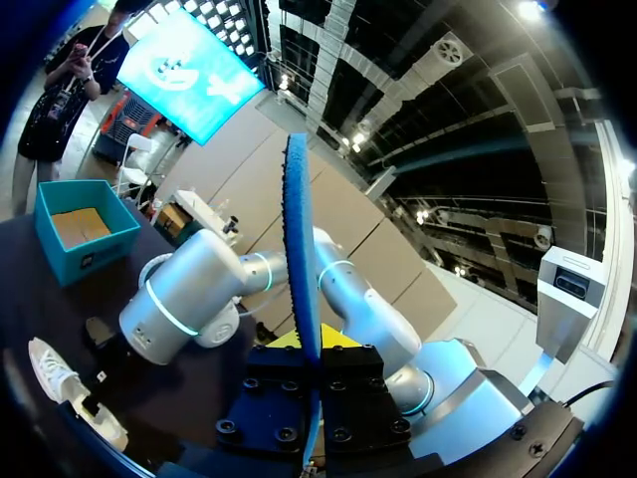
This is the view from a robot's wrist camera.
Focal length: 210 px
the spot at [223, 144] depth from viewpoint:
84.5in.
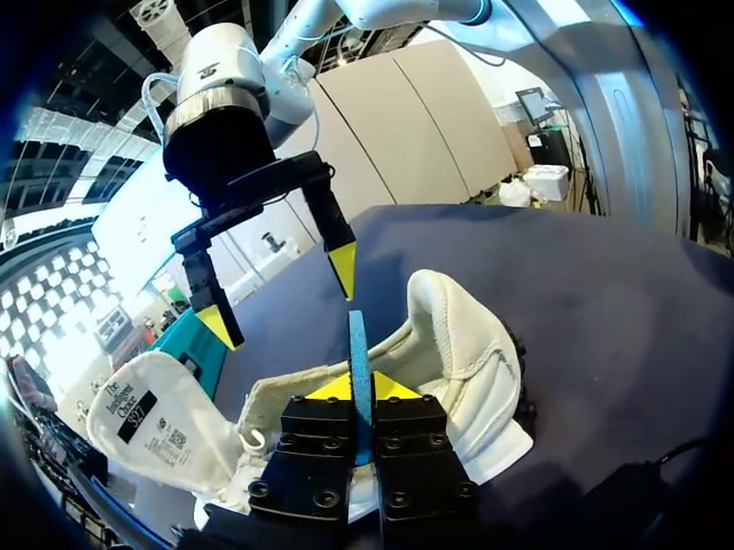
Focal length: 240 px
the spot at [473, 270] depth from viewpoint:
11.2in.
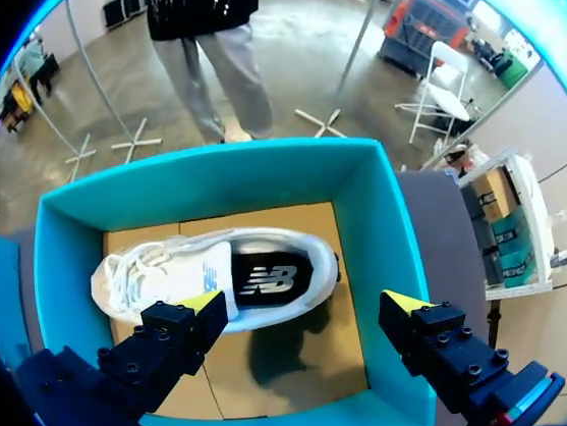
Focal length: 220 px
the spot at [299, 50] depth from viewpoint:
68.6in.
